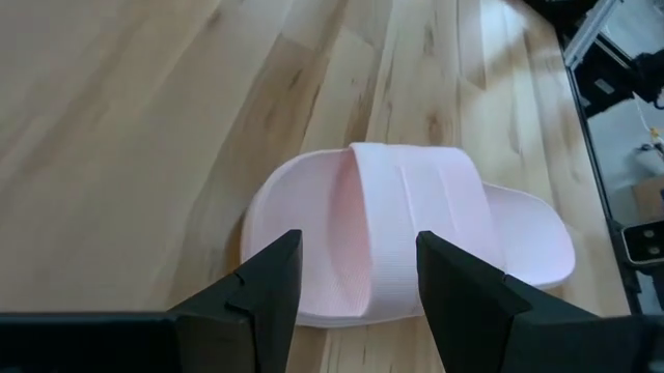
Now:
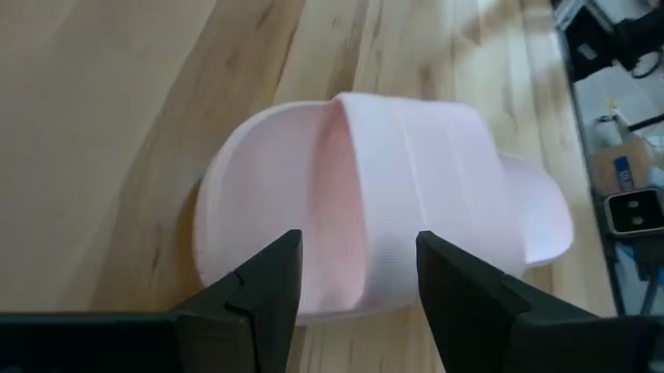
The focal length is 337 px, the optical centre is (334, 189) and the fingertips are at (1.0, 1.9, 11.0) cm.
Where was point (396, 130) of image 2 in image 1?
[397, 171]
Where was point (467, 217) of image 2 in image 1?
[455, 242]
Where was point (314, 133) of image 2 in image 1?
[333, 175]
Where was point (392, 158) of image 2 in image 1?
[392, 194]
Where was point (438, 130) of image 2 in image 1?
[431, 170]
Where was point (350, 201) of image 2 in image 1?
[360, 229]
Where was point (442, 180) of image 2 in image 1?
[434, 212]
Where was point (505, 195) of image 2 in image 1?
[491, 224]
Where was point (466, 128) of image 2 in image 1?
[456, 169]
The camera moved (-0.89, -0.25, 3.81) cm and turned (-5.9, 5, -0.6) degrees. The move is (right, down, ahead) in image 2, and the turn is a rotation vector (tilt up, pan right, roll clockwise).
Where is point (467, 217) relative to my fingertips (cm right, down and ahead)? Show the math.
Same point in image 1: (455, 242)
Lens distortion: small
With the camera's turn undone = (455, 242) rotated by (5.9, -5, 0.6) degrees = (421, 207)
Parallax in x = 421 - 467 = -46 px
Pixels from centre = 421 - 334 = 87 px
Depth = (focal length * move right - pixels from centre * move ahead) / parallax = (337 * (-0.89) - 87 * 3.81) / (-46) = (-299.93 - 331.47) / (-46) = -631.4 / (-46) = 13.7 cm
Right of the camera = (x - centre x) * depth / focal length = (467 - 334) * 13.7 / 337 = 5.4 cm
Down from the camera = (y - centre y) * depth / focal length = (217 - 189) * 13.7 / 337 = 1.1 cm
Offset = (right, down, depth) - fingertips = (5.4, 1.1, 13.7) - (1.0, 1.9, 11.0) = (4.4, -0.8, 2.7) cm
If I closed now, would that point be between the fingertips? no
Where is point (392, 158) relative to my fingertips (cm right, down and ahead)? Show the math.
Same point in image 1: (392, 194)
Lens distortion: small
With the camera's turn undone = (392, 194) rotated by (5.9, -5, 0.6) degrees = (362, 160)
Parallax in x = 362 - 392 = -30 px
Pixels from centre = 362 - 334 = 28 px
Depth = (focal length * move right - pixels from centre * move ahead) / parallax = (337 * (-0.89) - 28 * 3.81) / (-30) = (-299.93 - 106.68) / (-30) = -406.61 / (-30) = 13.6 cm
Right of the camera = (x - centre x) * depth / focal length = (392 - 334) * 13.6 / 337 = 2.3 cm
Down from the camera = (y - centre y) * depth / focal length = (158 - 189) * 13.6 / 337 = -1.3 cm
Offset = (right, down, depth) - fingertips = (2.3, -1.3, 13.6) - (1.0, 1.9, 11.0) = (1.3, -3.2, 2.6) cm
If I closed now, would that point be between the fingertips? no
